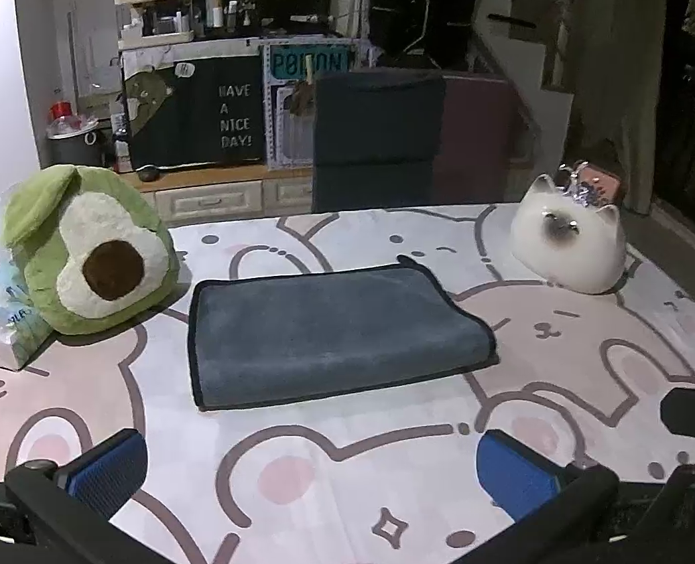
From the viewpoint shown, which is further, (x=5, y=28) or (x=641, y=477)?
(x=5, y=28)

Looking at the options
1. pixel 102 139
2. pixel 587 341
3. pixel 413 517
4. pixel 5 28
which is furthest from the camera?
pixel 102 139

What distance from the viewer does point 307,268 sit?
0.626 metres

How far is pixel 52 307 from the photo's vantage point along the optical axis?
17.60 inches

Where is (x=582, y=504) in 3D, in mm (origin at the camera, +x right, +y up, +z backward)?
(44, -39, -77)

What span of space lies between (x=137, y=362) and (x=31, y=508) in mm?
435

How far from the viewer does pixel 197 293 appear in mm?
536

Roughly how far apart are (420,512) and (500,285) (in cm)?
35.0

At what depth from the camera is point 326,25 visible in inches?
85.96

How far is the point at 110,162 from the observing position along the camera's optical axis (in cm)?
214.3

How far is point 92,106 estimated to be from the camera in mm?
2149

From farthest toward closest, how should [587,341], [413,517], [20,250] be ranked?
[587,341] > [20,250] > [413,517]

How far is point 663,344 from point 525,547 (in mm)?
605

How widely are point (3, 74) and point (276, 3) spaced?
1.291m

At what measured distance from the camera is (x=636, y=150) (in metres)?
2.642

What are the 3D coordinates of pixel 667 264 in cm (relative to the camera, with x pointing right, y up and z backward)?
(164.4, 11.6, -218.7)

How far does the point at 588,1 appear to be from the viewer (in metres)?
2.429

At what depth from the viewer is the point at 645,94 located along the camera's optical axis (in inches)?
97.70

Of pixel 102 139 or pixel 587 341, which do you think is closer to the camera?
pixel 587 341

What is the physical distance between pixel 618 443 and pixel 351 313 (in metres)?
0.310

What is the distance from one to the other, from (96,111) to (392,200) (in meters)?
1.599

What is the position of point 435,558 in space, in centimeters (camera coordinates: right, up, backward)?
(6.8, -19.9, -32.0)
